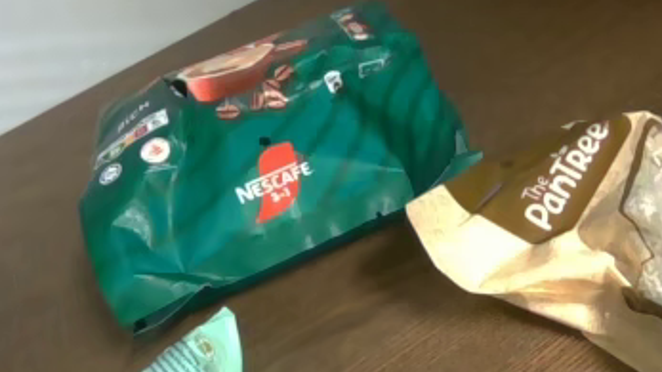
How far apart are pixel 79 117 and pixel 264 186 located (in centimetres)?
32.1

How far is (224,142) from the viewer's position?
31.7 centimetres

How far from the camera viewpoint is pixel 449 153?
0.293 meters

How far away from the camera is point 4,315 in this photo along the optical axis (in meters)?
0.382

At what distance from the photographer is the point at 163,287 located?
0.960 ft

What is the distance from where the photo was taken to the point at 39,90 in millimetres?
582

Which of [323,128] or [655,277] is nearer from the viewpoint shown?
[655,277]

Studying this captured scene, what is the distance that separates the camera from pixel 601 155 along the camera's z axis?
0.266 m

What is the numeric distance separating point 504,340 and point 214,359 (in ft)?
0.417

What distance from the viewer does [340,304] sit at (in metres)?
0.305

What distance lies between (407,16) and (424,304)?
30.2 centimetres

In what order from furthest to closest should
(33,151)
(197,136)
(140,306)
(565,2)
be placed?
(33,151), (565,2), (197,136), (140,306)

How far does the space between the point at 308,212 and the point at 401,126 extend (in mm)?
62

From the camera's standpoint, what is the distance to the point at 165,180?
0.313 metres

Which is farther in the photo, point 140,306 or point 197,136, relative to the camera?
point 197,136

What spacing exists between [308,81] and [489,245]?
0.417 feet

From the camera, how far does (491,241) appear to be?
0.270 m

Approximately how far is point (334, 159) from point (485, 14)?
0.242m

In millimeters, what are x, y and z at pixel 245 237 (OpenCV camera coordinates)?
(-41, 25, 302)

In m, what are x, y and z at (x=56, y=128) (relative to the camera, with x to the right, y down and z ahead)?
(-0.238, -0.049, 0.558)

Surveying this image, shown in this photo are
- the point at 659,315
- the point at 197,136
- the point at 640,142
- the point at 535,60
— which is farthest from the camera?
the point at 535,60

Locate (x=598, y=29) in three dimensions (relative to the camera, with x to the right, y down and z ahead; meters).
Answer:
(0.183, -0.107, 0.417)

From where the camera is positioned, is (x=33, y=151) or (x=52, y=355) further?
(x=33, y=151)
